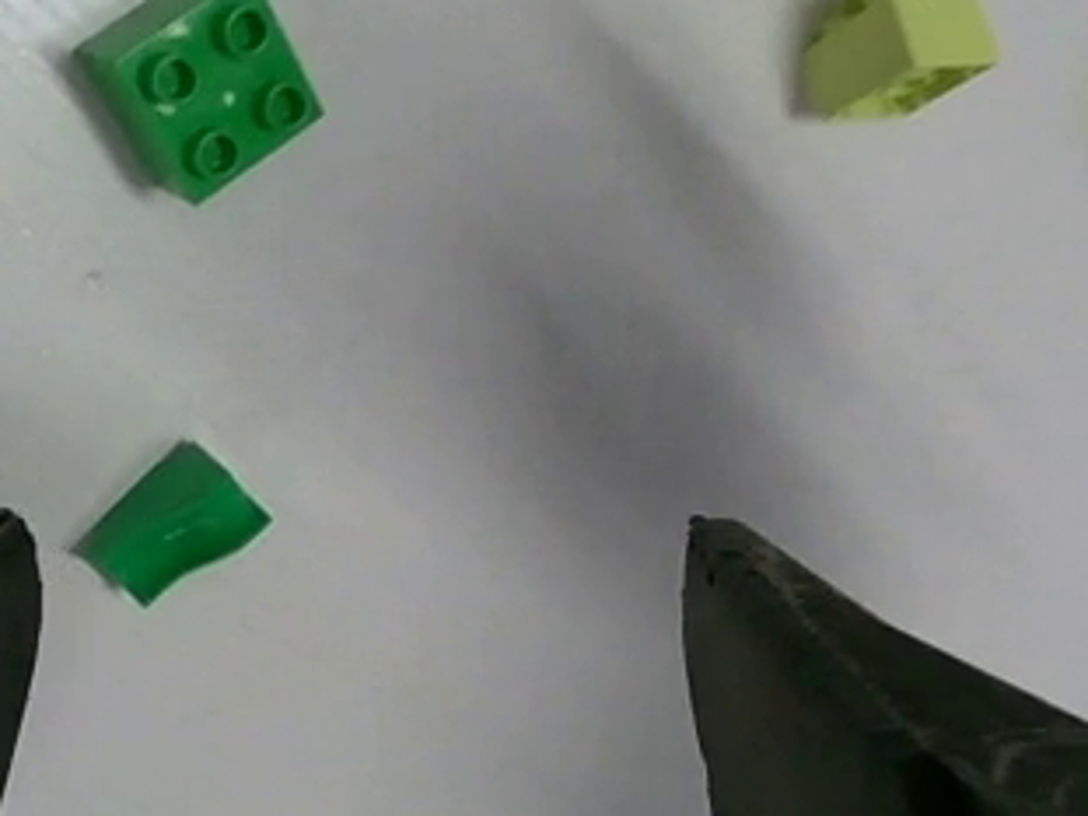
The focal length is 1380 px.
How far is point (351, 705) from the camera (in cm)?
34.1
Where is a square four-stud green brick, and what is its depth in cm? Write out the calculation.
Pixel: (194, 71)
Endpoints: (123, 135), (281, 31)
Size in the image = √((281 − 123)² + (135 − 31)²) = 189 px
Real size ≈ 3.4 cm
Depth = focal length × real size / size in the image = 1380 × 3.4 / 189 = 24.8 cm
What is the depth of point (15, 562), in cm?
14.3
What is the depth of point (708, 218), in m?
0.351
